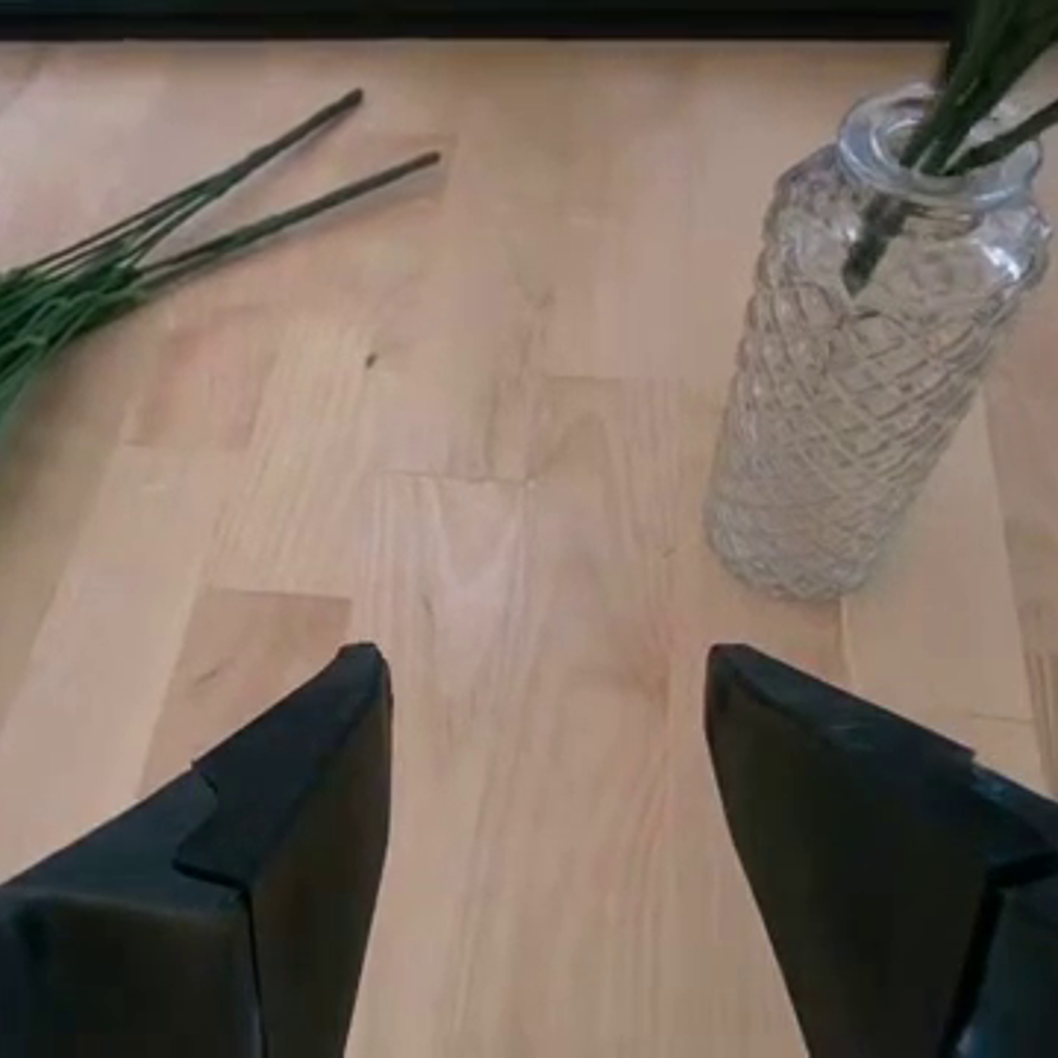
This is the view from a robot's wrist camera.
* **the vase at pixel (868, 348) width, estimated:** 5.2 cm
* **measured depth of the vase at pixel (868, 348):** 18.9 cm
